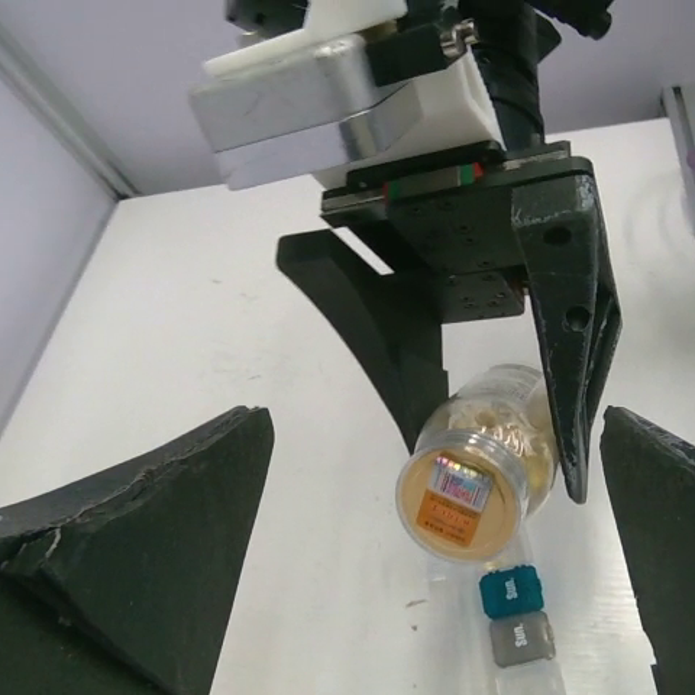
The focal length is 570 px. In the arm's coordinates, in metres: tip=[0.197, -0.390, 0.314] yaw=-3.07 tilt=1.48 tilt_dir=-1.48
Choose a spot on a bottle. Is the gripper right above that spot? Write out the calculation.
Bottle: at (481, 469)
Going straight down, the gripper lands at: (537, 610)
Error right in the picture ~ 0.008 m (measured in the arm's xy plane; from this camera angle, the point appears left of the landing spot)
Error up in the picture ~ -0.003 m
Picture right, in the arm's axes = (cos(yaw), sin(yaw)) = (cos(-3.07), sin(-3.07)) = (-0.997, -0.072)
Picture up, in the arm's axes = (-sin(yaw), cos(yaw)) = (0.072, -0.997)
Move = error right * picture right + error up * picture up = 0.008 * (-0.997, -0.072) + (-0.003) * (0.072, -0.997) = (-0.008, 0.002) m
New position = tip + move = (0.197, -0.390) + (-0.008, 0.002) = (0.189, -0.388) m
Distance to move = sqrt((-0.008)**2 + 0.002**2) = 0.008 m
Lined up (within 0.02 m)? 0.008 < 0.02, so yes
